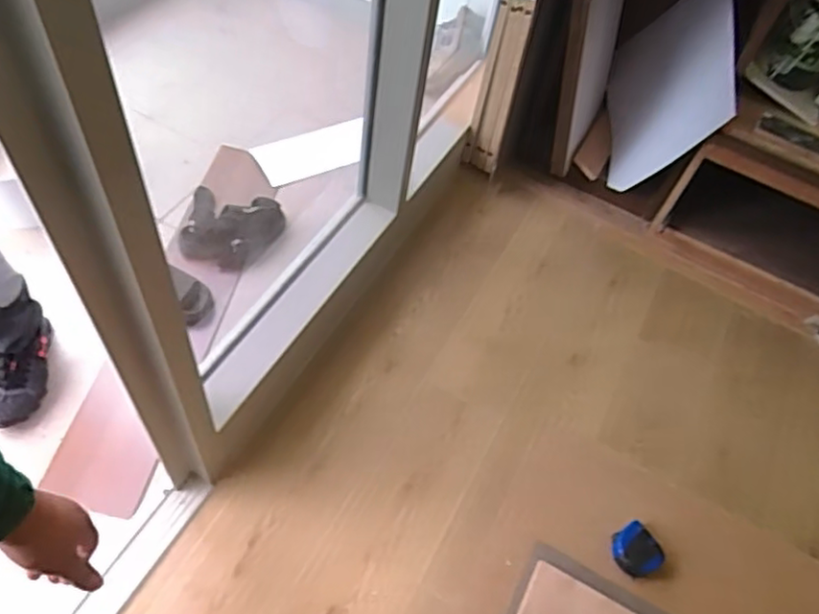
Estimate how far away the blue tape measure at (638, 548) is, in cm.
106.8
